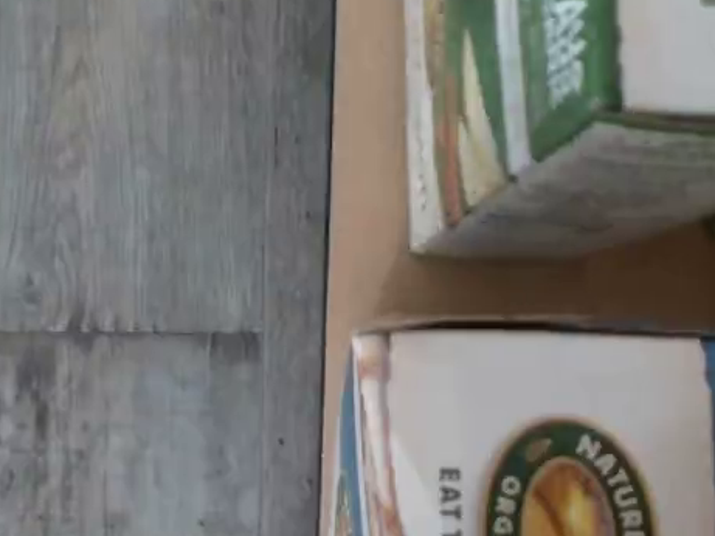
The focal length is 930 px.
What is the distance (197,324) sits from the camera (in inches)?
16.08

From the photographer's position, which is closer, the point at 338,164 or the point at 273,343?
the point at 338,164

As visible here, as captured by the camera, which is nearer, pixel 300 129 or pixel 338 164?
pixel 338 164

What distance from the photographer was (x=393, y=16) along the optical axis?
1.122 feet

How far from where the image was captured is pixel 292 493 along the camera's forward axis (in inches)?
15.87

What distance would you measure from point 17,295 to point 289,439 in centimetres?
13.3

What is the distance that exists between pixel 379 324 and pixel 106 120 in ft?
0.555

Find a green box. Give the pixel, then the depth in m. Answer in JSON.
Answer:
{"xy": [554, 44], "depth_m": 0.150}

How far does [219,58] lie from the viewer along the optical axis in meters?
0.422

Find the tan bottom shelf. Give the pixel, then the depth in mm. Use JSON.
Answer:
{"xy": [360, 182], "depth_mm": 338}

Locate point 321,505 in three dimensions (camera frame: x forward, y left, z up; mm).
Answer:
(332, 13, -84)

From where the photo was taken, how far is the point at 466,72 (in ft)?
0.714

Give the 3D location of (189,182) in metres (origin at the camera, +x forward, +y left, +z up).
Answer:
(0.415, 0.074, 0.038)

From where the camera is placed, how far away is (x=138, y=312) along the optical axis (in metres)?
0.408

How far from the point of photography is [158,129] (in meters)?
0.417

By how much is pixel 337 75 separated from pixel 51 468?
0.206m

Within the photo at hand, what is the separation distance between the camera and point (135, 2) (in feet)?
1.388

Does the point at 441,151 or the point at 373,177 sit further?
the point at 373,177

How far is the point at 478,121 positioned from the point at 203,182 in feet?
0.751
